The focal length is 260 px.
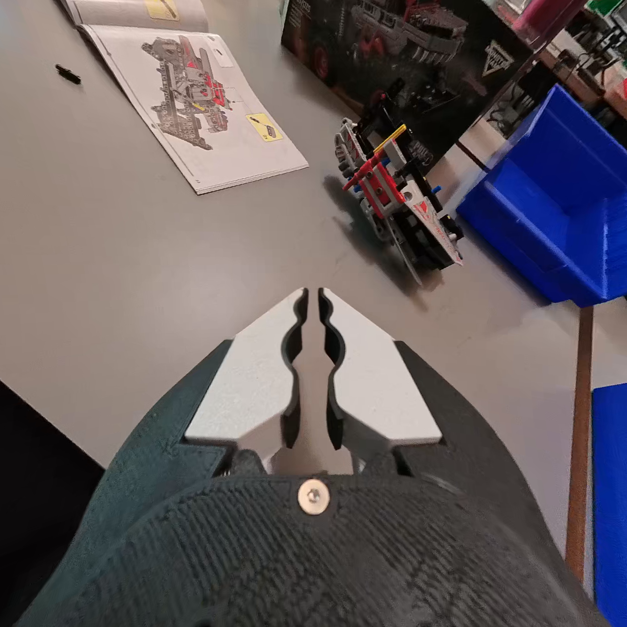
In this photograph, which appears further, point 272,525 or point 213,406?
point 213,406

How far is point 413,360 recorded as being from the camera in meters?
0.086

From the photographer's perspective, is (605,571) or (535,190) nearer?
(605,571)

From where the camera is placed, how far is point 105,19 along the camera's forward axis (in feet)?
0.789

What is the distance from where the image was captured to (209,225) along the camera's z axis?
0.690 feet

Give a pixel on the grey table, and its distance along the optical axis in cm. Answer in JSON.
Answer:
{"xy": [135, 254], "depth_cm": 18.1}

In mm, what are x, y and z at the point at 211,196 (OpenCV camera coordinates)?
(-86, -98, 221)

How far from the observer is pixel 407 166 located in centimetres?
25.2

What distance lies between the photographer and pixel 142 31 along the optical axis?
247 mm

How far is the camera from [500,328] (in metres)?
0.297

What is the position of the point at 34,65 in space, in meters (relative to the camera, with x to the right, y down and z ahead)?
(-0.217, -0.193, 0.205)

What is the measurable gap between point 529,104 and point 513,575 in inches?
76.56

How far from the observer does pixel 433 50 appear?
10.72 inches

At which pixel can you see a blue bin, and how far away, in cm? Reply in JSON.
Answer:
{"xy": [560, 217], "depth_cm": 47.5}

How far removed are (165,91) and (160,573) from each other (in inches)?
13.19

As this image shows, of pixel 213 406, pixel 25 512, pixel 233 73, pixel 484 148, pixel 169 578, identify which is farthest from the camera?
pixel 484 148

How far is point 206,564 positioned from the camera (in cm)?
4.2

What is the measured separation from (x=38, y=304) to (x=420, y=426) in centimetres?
20.5

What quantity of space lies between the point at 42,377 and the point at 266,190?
20.8 cm
